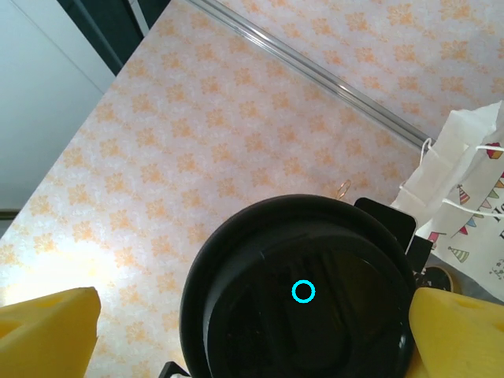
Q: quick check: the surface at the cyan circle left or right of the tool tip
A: That's right.
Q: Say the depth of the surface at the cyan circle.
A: About 9.5cm from the camera.
